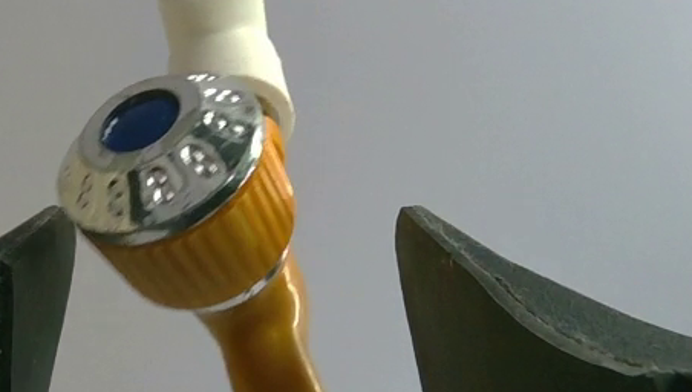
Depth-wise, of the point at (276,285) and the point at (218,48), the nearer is the point at (276,285).
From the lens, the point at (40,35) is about 53.4 centimetres away.
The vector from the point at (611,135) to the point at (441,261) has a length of 62.2 centimetres.
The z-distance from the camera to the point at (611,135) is 69.0 centimetres.
